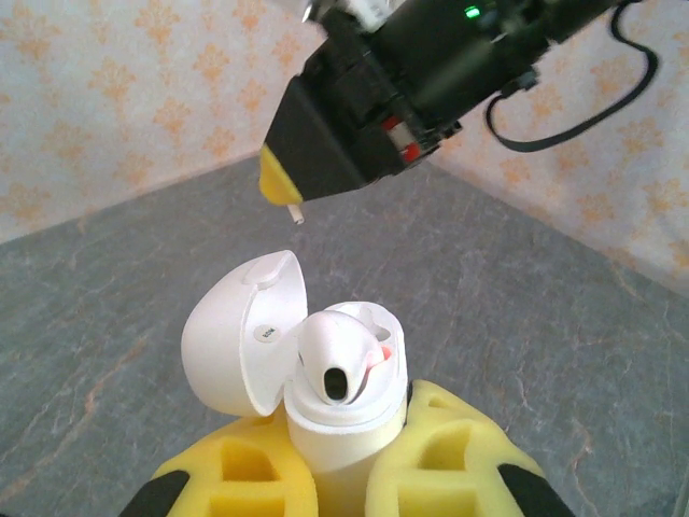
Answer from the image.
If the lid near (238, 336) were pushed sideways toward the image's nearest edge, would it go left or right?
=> left
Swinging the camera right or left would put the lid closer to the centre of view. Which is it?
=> left
